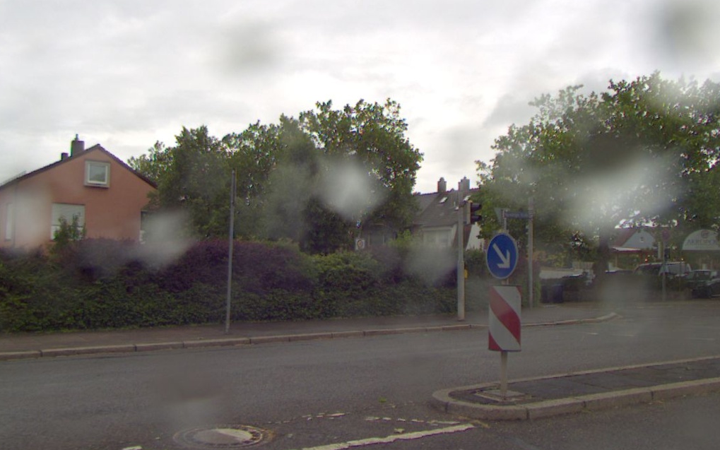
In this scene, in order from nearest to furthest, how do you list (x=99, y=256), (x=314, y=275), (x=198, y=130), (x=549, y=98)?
(x=99, y=256)
(x=314, y=275)
(x=198, y=130)
(x=549, y=98)

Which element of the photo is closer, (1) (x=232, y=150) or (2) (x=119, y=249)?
(2) (x=119, y=249)

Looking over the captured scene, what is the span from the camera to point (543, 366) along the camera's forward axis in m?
6.51

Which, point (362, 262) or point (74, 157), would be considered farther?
point (74, 157)

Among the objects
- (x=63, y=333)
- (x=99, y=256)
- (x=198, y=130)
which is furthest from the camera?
(x=198, y=130)

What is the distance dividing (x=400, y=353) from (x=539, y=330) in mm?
1296

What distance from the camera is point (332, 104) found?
57477 millimetres

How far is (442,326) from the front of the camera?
6768 mm

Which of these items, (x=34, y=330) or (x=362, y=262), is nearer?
(x=34, y=330)

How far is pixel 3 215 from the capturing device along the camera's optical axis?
41.9 meters

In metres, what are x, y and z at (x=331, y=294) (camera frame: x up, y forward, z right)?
(-1.68, 17.44, -0.75)

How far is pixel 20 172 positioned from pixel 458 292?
38.7 metres

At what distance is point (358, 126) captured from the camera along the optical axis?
179 ft

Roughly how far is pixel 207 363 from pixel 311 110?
136 feet

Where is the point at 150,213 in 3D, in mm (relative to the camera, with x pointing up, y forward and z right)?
(619, 37965, -11696)

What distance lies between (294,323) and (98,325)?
154 inches

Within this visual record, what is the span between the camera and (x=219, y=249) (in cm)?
1563

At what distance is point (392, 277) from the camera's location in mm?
18703

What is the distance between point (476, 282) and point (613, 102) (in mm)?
36723

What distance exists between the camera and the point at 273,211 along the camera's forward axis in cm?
3600

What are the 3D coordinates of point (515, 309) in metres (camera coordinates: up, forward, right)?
(-0.77, 6.67, 1.44)

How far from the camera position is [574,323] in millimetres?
6542

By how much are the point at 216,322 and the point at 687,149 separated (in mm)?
32345
